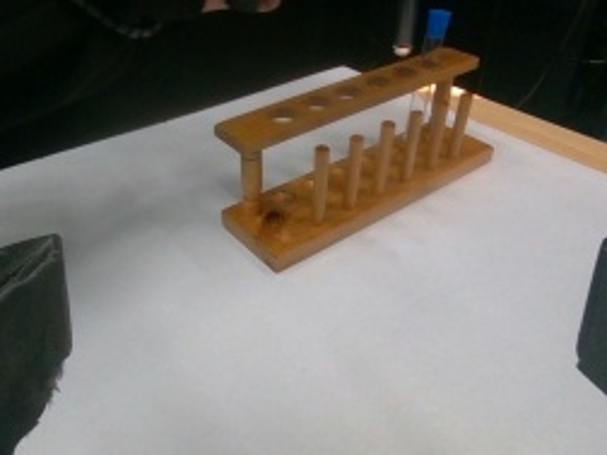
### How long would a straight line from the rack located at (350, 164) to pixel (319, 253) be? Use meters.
0.065

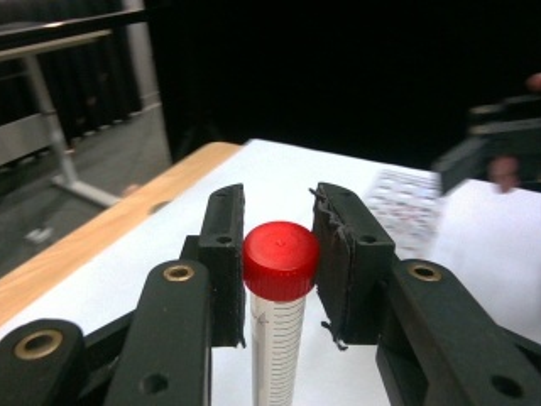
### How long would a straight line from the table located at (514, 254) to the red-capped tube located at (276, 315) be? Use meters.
0.436

